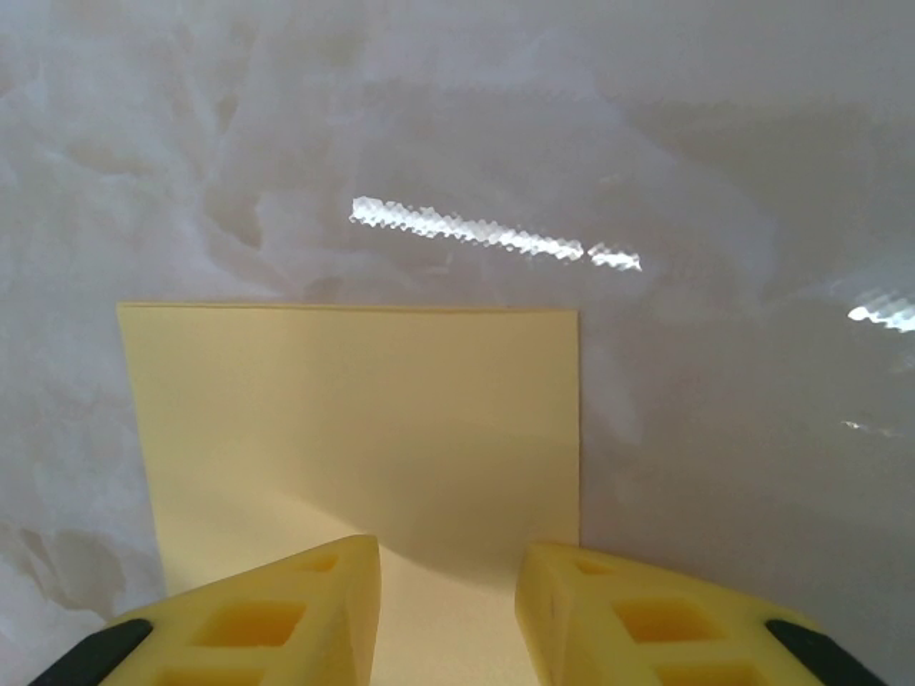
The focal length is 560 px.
Relative to where the jaws point in the wrist view, the flat paper at (x=359, y=415) is 2 centimeters up.
To line the gripper up with the flat paper at (x=359, y=415), it needs to move 2 centimeters left.
